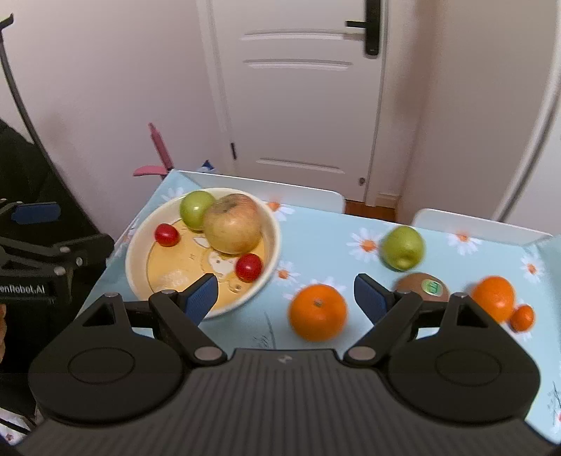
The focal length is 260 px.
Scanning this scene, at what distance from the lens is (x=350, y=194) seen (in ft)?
4.742

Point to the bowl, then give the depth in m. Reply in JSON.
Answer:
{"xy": [271, 253], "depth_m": 0.296}

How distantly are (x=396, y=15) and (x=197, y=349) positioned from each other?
114.0 centimetres

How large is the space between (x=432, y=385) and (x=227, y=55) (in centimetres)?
131.2

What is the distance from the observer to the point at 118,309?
71 mm

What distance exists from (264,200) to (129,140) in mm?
696

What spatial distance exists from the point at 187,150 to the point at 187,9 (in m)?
0.676

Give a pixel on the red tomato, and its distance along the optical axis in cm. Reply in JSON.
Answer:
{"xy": [249, 267], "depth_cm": 27.9}

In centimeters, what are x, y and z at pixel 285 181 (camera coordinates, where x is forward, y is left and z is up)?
(150.9, -1.3, 20.0)

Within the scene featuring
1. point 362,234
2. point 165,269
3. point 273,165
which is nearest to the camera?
point 165,269

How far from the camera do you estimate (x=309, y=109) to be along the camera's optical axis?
1.154 metres

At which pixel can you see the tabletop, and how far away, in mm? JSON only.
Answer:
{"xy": [315, 245], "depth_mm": 333}

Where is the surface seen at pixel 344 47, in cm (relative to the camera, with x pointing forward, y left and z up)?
(89.6, -25.0, 68.9)

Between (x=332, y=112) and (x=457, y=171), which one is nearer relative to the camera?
(x=457, y=171)

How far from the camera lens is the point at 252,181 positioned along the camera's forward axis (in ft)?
1.231

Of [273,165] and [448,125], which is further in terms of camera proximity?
[273,165]

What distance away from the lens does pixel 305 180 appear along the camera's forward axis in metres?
1.470

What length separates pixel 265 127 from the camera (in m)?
1.287

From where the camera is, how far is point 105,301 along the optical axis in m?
0.075

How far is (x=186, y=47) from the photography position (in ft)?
2.999
